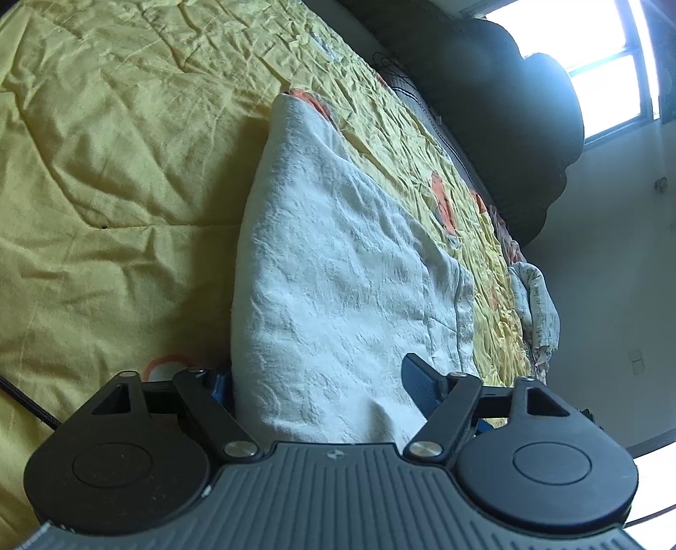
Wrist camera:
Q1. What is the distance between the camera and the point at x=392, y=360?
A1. Roughly 19.5 cm.

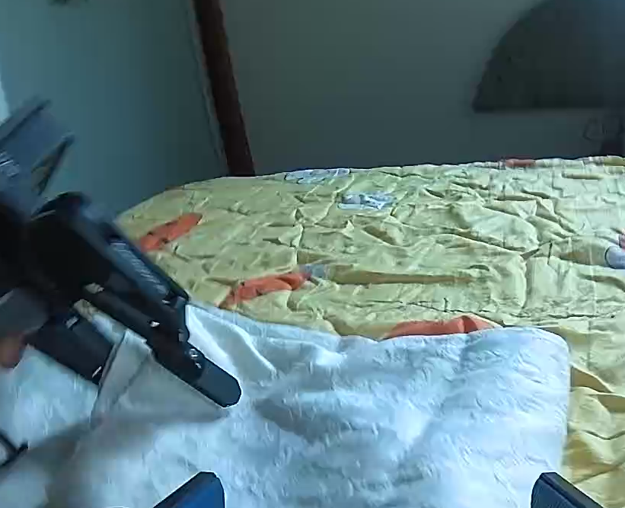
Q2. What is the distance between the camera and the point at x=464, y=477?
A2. Roughly 18.5 cm.

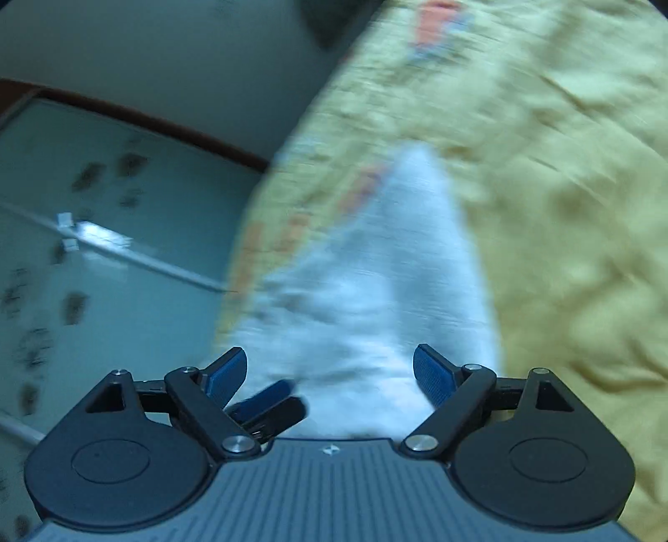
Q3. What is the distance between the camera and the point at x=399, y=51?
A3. Roughly 30.6 cm.

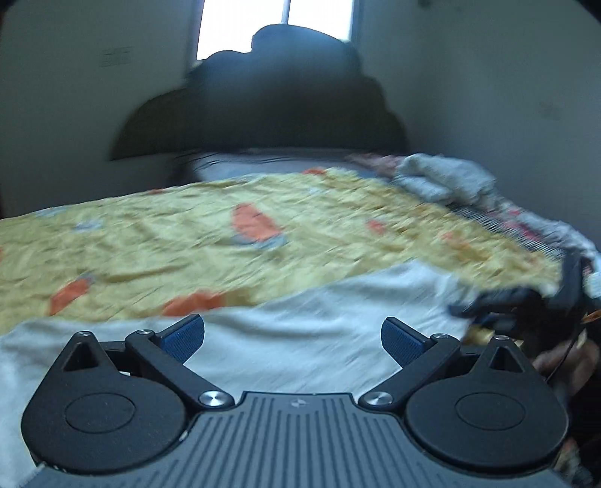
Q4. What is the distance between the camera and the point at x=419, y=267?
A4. Roughly 38.9 cm.

